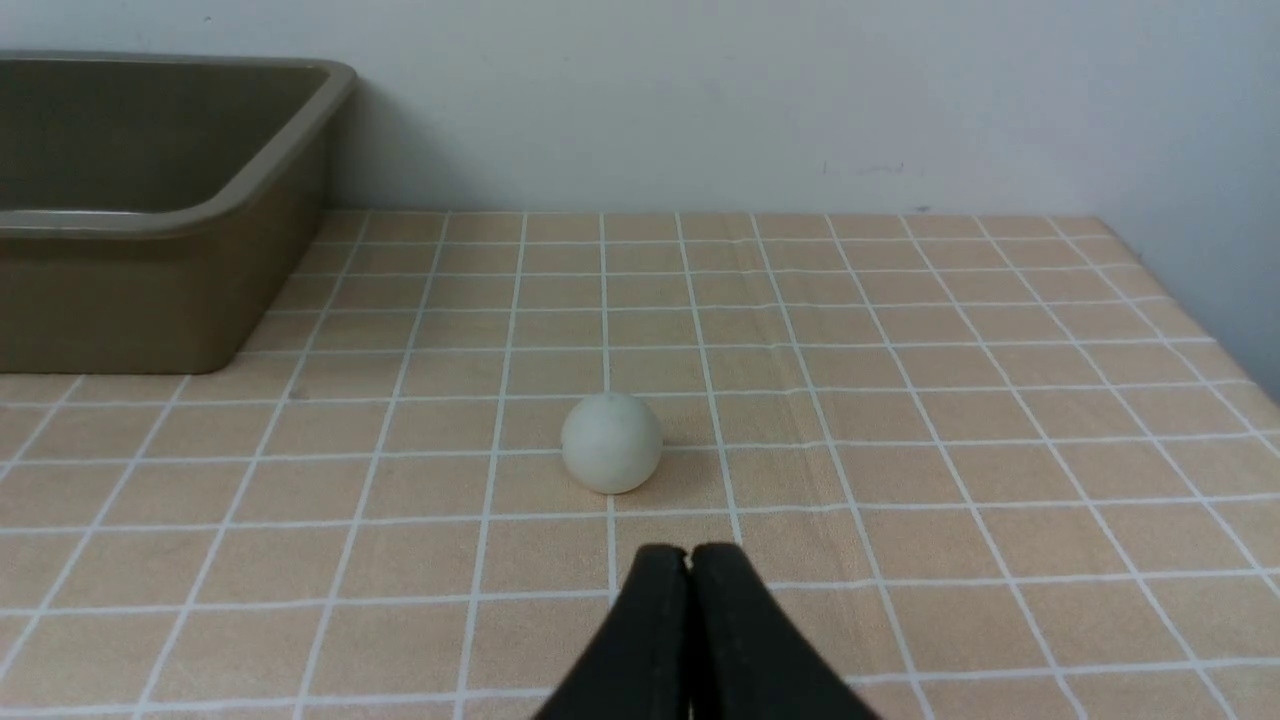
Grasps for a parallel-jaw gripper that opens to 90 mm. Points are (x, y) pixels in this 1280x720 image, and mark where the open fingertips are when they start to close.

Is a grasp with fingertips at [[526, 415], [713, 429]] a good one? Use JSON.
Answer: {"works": false, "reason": "slips"}

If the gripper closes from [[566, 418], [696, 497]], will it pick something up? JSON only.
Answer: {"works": true}

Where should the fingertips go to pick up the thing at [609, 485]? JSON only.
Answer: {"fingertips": [[515, 460], [707, 472]]}

